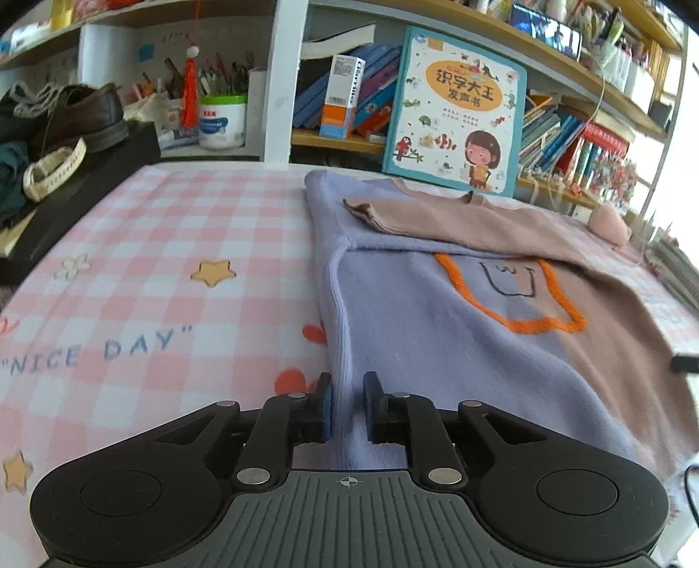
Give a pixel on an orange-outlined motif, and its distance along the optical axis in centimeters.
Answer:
(515,288), 27.1 centimeters

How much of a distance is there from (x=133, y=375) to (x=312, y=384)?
0.338ft

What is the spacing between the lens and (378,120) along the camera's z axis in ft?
1.705

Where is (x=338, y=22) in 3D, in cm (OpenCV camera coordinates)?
(-2.6, -60.6, 51.9)

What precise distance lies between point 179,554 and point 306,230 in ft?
0.952

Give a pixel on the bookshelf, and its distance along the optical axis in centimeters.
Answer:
(279,78), 38.9 centimeters

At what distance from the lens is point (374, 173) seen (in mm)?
492

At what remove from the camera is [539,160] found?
595mm

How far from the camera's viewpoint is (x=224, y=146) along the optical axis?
1.622 feet

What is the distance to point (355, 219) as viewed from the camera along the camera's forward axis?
30.8 centimetres

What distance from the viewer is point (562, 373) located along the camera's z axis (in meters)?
0.174

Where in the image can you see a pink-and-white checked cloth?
(152, 262)

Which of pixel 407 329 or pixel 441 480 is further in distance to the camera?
pixel 407 329

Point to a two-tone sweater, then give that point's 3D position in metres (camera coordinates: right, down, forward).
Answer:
(437, 332), at (0.056, 0.020, 0.204)

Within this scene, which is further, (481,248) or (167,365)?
(481,248)

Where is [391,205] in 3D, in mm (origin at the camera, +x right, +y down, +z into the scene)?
(43, -101, 332)

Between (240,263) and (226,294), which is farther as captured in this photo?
(240,263)

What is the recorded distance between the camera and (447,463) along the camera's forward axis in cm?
6.3

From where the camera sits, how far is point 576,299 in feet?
0.904

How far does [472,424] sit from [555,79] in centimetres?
80.7

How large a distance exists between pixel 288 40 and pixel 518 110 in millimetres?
411
